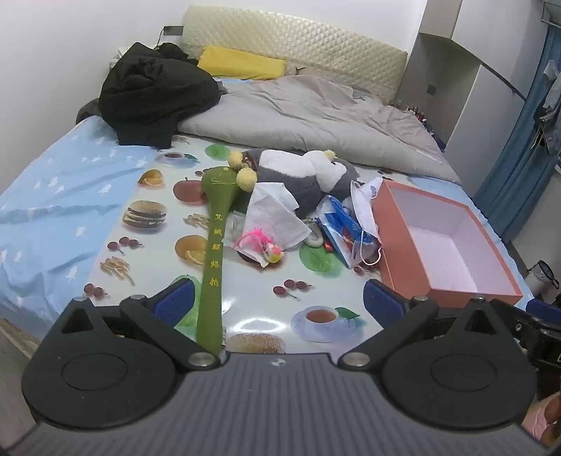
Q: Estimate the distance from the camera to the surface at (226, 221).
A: ~51 centimetres
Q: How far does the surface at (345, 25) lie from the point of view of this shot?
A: ~162 centimetres
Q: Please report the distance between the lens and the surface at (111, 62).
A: ~133 centimetres
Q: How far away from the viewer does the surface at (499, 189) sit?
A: ~186 centimetres
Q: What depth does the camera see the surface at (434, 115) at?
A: ~193 centimetres
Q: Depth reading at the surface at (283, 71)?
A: ~171 centimetres
